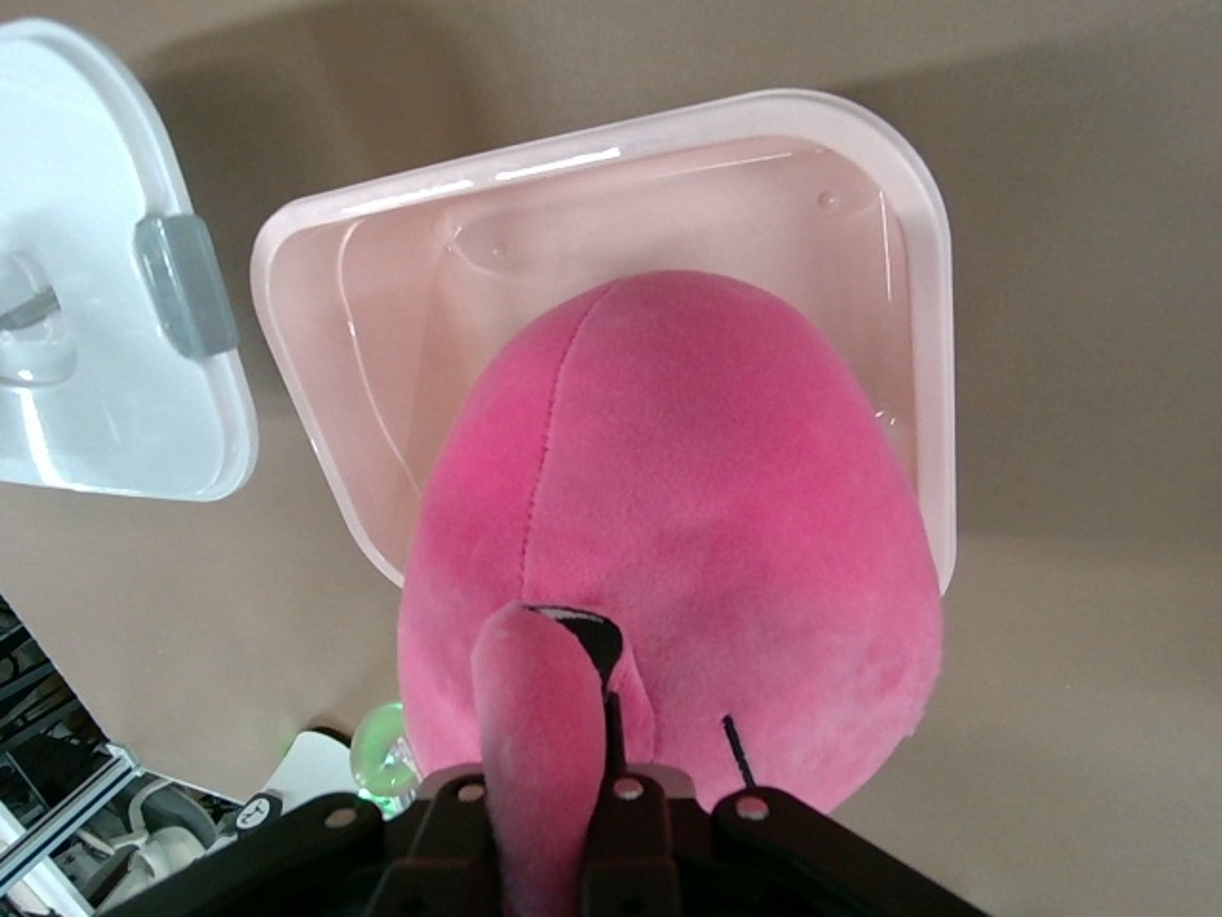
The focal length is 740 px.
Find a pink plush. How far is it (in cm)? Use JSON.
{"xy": [669, 463], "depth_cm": 17.8}
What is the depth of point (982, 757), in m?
0.51
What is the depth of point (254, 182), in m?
0.52
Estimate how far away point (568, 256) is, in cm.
44.8
